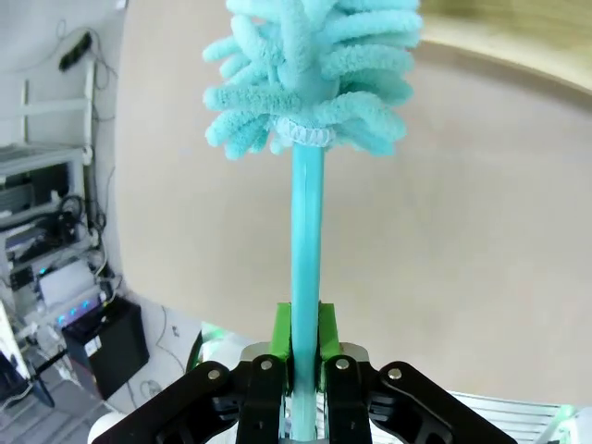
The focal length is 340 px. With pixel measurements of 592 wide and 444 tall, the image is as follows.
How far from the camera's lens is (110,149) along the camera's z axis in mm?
1648

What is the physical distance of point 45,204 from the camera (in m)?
1.449

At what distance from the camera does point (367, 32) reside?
9.5cm

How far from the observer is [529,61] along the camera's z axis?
5.81 inches

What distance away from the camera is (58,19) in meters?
1.561

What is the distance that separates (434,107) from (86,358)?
1.977 m

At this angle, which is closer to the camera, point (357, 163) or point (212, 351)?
point (357, 163)

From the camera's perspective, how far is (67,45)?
5.202ft

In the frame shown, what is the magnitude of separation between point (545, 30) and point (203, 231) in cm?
45.1

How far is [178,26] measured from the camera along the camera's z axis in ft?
1.238

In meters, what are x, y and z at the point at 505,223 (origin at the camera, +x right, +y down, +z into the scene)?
(0.229, -0.003, 0.326)

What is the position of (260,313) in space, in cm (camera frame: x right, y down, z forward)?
(-5.7, 12.6, 47.5)

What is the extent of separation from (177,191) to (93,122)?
1674mm

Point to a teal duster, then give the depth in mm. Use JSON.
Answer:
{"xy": [310, 65], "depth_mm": 96}

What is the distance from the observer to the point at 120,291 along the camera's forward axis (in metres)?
1.934

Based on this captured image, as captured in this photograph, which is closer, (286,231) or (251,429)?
(251,429)

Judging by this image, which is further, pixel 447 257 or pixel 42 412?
pixel 42 412

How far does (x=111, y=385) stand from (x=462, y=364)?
2.052 meters
